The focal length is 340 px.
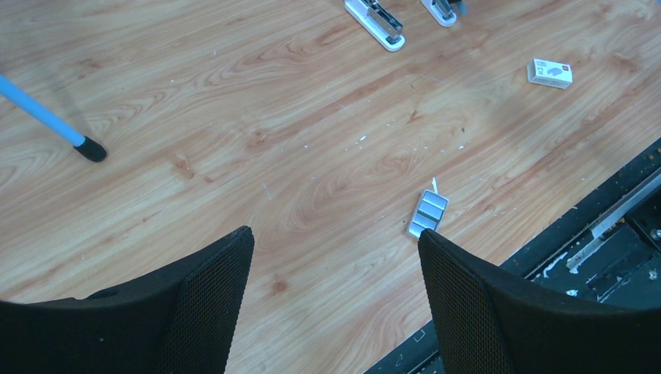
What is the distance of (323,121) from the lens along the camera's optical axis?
41.4 cm

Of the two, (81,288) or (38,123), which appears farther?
(38,123)

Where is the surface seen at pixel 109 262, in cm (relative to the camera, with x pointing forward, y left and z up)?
(33.5, 22.8, -7.2)

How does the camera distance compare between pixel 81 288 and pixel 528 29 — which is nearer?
pixel 81 288

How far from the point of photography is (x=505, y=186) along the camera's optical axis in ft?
1.354

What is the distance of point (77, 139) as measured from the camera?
337 mm

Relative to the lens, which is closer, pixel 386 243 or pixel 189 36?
pixel 386 243

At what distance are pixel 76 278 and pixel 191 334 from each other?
0.327 m

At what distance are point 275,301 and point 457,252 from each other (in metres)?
0.269

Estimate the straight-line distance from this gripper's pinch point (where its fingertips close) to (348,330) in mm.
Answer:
227

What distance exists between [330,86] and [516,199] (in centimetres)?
27.0

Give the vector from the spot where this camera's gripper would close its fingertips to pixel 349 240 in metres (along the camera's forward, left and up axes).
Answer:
(0.220, -0.015, -0.036)

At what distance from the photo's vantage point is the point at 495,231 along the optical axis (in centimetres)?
39.2

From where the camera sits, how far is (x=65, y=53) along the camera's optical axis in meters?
0.403

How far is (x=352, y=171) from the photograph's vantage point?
39.6 centimetres

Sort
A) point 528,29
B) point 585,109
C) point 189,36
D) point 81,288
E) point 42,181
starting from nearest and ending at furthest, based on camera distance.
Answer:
point 81,288 → point 42,181 → point 189,36 → point 585,109 → point 528,29

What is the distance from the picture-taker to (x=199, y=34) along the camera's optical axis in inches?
17.06

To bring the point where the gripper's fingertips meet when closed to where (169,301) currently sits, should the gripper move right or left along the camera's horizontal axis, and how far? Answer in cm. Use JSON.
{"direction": "left", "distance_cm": 3.7}

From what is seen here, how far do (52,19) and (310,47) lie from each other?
0.322 metres

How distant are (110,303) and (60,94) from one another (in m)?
0.447

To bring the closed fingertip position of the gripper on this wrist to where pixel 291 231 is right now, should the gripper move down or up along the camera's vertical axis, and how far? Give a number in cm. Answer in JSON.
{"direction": "down", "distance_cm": 2.5}

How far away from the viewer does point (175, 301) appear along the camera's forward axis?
0.259 ft

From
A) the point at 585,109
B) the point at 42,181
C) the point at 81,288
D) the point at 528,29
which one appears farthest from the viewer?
the point at 528,29

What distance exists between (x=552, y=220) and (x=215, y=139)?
1.356ft

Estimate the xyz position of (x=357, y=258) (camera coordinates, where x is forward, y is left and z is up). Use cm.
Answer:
(36.4, -2.3, -7.3)

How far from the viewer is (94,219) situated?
0.346 meters

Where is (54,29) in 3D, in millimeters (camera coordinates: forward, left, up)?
(411, 349, 199)
